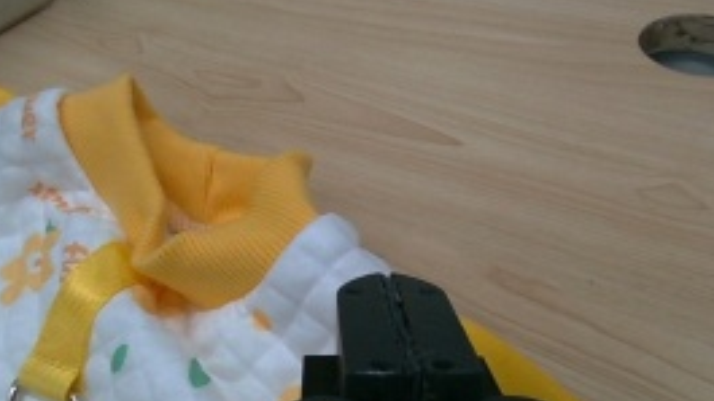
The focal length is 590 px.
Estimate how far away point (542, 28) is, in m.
0.261
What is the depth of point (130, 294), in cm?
15.4
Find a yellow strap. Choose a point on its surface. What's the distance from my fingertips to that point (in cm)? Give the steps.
Where the fingertips would meet: pixel (382, 321), depth ≈ 11.2 cm
Yellow strap: pixel (101, 278), depth ≈ 15.7 cm
Forward = object depth − fingertip depth = 15.7 − 11.2 = 4.5 cm
Right of the fingertips ≈ -7.2 cm
Down from the fingertips ≈ -0.9 cm
Total distance = √(forward² + right² + down²) = √(4.5² + (-7.2)² + (-0.9)²) = 8.5 cm
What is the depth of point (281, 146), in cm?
22.6
